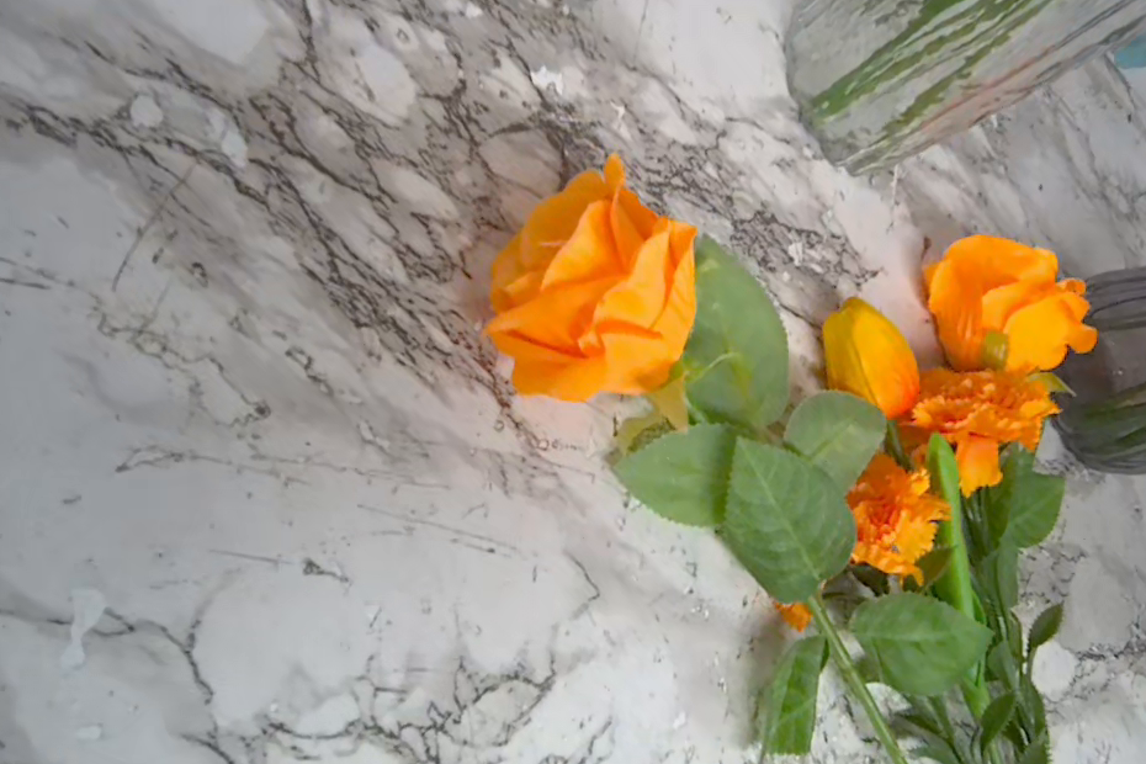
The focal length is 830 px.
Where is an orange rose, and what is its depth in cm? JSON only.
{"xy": [595, 280], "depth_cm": 21.6}
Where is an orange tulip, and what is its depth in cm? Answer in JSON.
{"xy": [866, 351], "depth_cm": 30.6}
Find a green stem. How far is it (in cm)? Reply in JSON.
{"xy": [858, 690], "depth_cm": 29.1}
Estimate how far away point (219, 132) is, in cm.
20.5
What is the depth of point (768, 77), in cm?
34.2
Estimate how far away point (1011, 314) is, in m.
0.349
